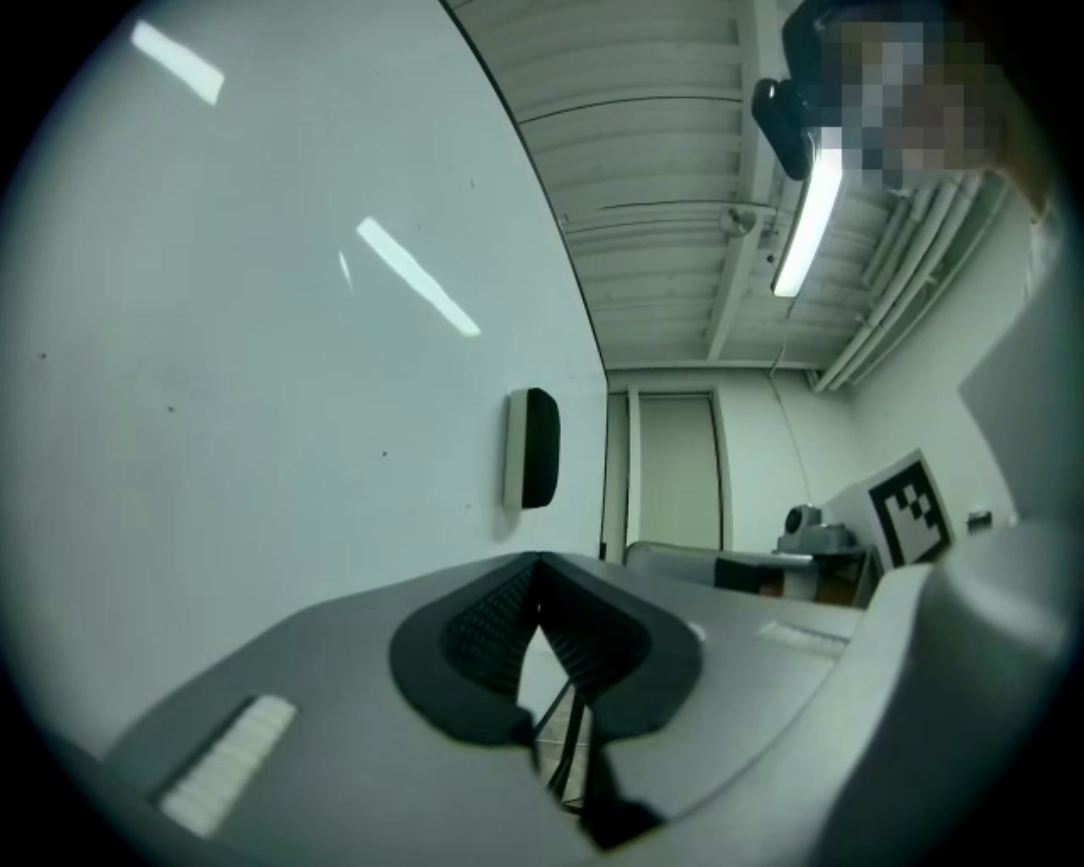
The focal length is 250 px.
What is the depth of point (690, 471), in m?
1.81
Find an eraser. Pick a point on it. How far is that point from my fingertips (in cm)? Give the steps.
Where the fingertips would meet: pixel (559, 548), depth ≈ 11.0 cm
Eraser: pixel (532, 449), depth ≈ 21.5 cm
Forward = object depth − fingertip depth = 21.5 − 11.0 = 10.5 cm
Right of the fingertips ≈ -1.6 cm
Down from the fingertips ≈ -3.8 cm
Distance = √(forward² + right² + down²) = √(10.5² + (-1.6)² + (-3.8)²) = 11.3 cm
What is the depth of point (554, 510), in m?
0.35
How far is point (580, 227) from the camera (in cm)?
124.9
